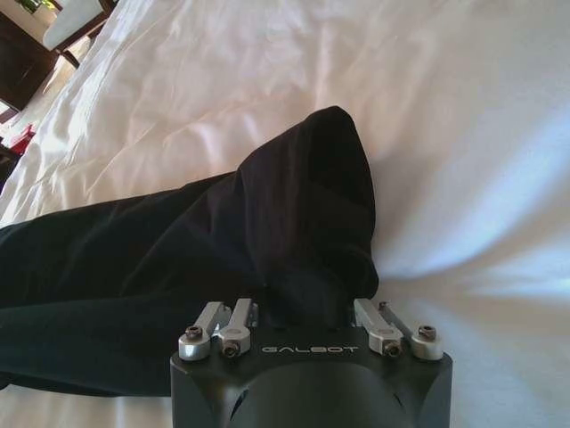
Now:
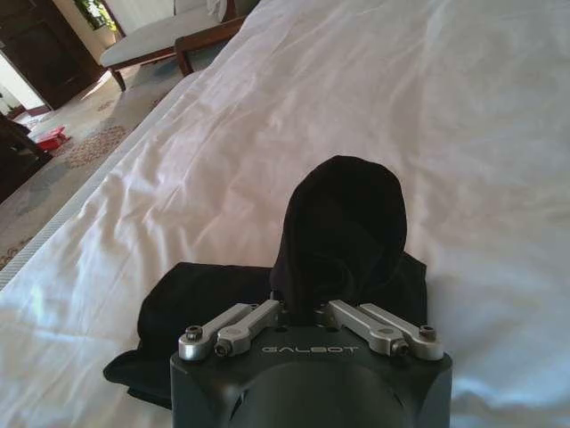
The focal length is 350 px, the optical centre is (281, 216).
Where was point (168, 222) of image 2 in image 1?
[71, 172]
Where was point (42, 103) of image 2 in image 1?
[7, 107]
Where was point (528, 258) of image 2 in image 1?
[452, 71]
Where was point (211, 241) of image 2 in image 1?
[110, 177]
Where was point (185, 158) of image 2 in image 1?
[90, 100]
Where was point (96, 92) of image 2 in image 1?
[55, 80]
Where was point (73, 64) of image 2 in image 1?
[23, 56]
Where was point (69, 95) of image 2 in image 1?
[30, 91]
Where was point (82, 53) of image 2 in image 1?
[27, 41]
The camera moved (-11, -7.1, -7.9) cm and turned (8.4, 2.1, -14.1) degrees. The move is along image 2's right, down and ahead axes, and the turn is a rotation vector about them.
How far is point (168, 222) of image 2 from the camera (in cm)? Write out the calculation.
Same point in image 1: (71, 172)
Lens distortion: small
With the camera's turn undone = (71, 172) rotated by (-8.4, -2.1, 14.1) degrees = (68, 171)
Shift in x = 68 − 168 = -100 px
Pixels from centre = 68 − 281 = -213 px
Depth = (focal length × move right − pixels from centre × move ahead) / shift = (350 × (-11) − (-213) × (-7.9)) / (-100) = (-3850 − 1682.7) / (-100) = -5532.7 / (-100) = 55.3 cm
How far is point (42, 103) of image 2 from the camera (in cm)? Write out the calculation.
Same point in image 1: (7, 107)
Lens distortion: small
With the camera's turn undone = (7, 107) rotated by (-8.4, -2.1, 14.1) degrees = (28, 96)
Shift in x = 28 − 42 = -14 px
Pixels from centre = 28 − 281 = -253 px
Depth = (focal length × move right − pixels from centre × move ahead) / shift = (350 × (-11) − (-253) × (-7.9)) / (-14) = (-3850 − 1998.7) / (-14) = -5848.7 / (-14) = 417.8 cm
